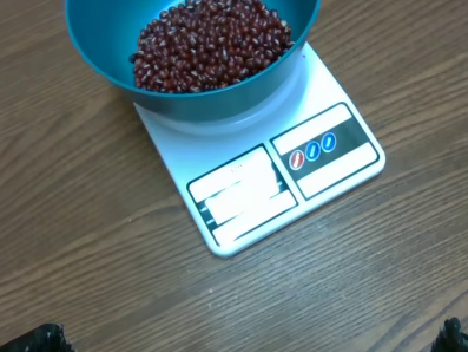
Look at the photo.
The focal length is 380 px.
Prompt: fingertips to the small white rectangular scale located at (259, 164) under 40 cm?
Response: Yes

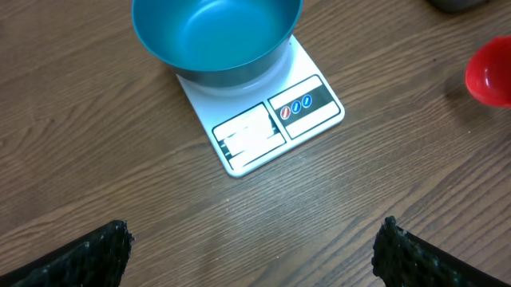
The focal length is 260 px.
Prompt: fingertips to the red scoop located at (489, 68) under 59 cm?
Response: Yes

